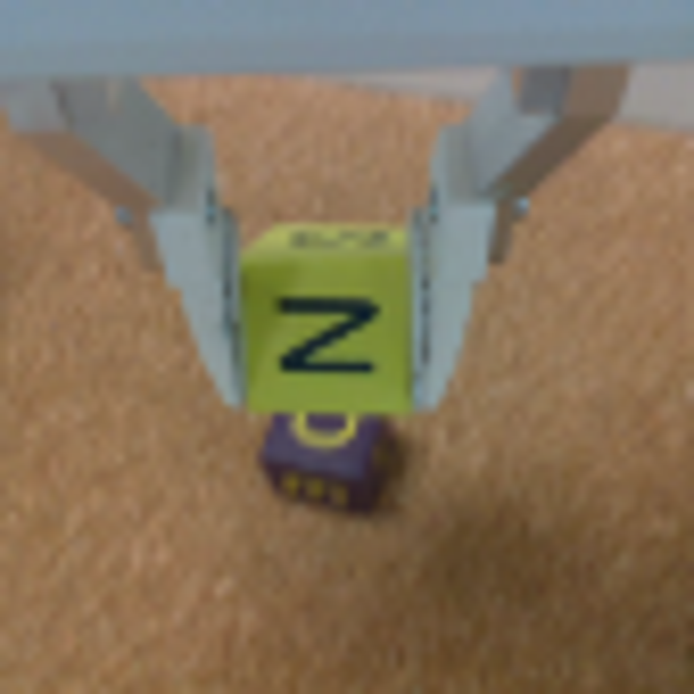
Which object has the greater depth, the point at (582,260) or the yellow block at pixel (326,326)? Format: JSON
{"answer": "point at (582,260)"}

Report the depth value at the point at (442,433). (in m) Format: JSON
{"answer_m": 0.311}

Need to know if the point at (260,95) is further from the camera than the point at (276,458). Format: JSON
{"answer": true}

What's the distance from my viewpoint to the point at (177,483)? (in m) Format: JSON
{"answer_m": 0.311}

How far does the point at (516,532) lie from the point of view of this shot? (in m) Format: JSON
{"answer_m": 0.288}

